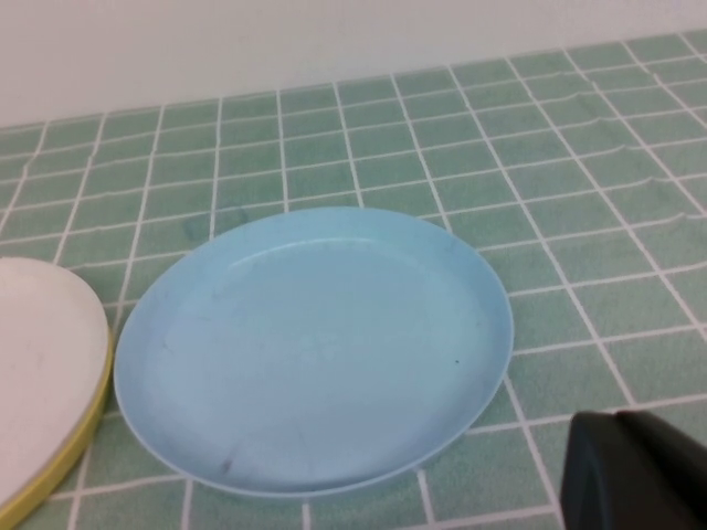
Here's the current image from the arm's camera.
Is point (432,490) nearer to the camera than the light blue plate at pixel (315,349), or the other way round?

point (432,490)

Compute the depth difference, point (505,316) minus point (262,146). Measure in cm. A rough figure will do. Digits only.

-15

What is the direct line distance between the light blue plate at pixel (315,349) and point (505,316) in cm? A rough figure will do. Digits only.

9

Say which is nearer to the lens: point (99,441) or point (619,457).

point (619,457)

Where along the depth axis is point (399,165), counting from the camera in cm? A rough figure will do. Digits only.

45

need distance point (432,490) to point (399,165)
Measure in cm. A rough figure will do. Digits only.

24

